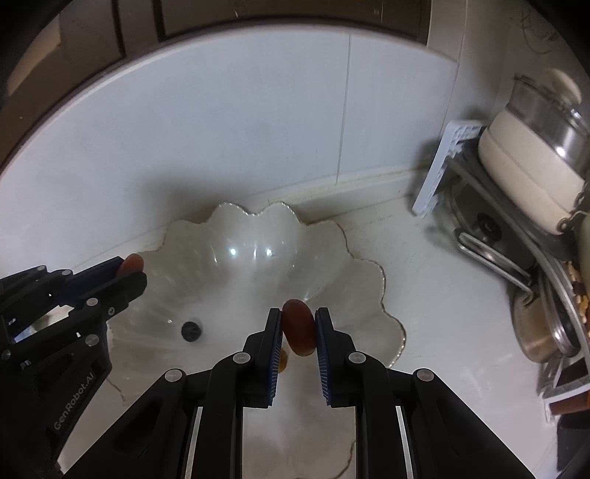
Of point [460, 170] and the counter at pixel [424, 294], the shallower in depth is point [460, 170].
Straight-line distance, point [460, 170] to the counter at pixel [424, 294]: 16.2 cm.
The distance of point [340, 369] from point [372, 108] is about 26.1 cm.
The distance from the camera to point [340, 369] is 7.5 cm.
Seen from the camera, point [154, 245] lies at a depth of 24.7 cm.
